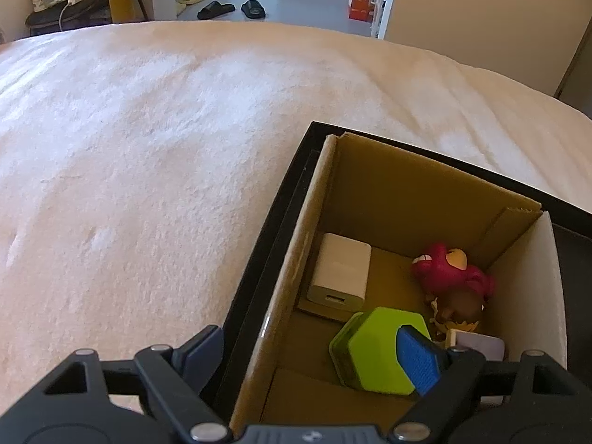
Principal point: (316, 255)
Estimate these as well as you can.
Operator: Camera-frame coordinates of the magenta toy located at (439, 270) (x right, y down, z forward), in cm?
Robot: (8.9, 1.6, 22.6)
